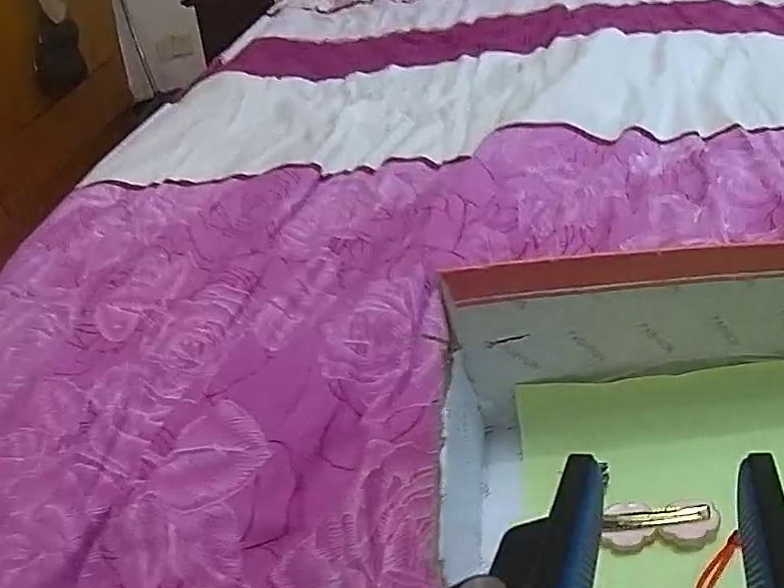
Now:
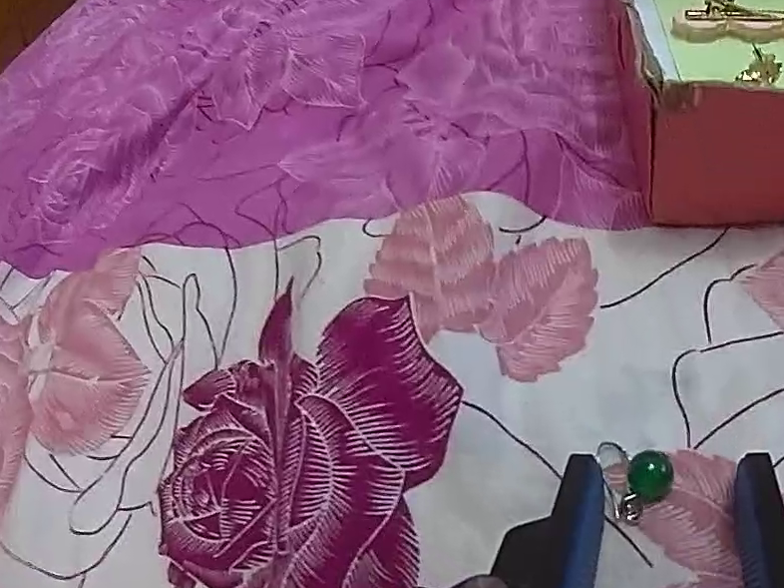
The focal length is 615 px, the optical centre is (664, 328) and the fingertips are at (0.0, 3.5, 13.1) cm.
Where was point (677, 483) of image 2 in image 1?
out of view
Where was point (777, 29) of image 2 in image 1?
[649, 538]
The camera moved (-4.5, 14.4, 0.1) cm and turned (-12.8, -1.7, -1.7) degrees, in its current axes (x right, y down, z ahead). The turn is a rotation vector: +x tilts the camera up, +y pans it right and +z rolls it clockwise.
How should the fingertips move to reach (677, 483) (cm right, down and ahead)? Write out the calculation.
In image 1: out of view, so can't triangulate
Depth by eye ≈ 12.5 cm
Right of the camera = (x - centre x) · depth / focal length = (677 - 664) · 12.5 / 615 = 0.3 cm
Down from the camera = (y - centre y) · depth / focal length = (483 - 328) · 12.5 / 615 = 3.2 cm
Offset = (right, down, depth) - fingertips = (0.3, 3.2, 12.5) - (0.0, 3.5, 13.1) = (0.3, -0.3, -0.6) cm
Between the fingers? yes
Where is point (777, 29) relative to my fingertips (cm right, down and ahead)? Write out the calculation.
In image 1: (649, 538)
Lens distortion: too large to triangulate
Depth by eye ≈ 21.9 cm
Right of the camera ≈ 4.5 cm
Down from the camera ≈ -11.8 cm
Offset = (right, down, depth) - fingertips = (4.5, -11.8, 21.9) - (0.0, 3.5, 13.1) = (4.5, -15.3, 8.8) cm
Between the fingers? no
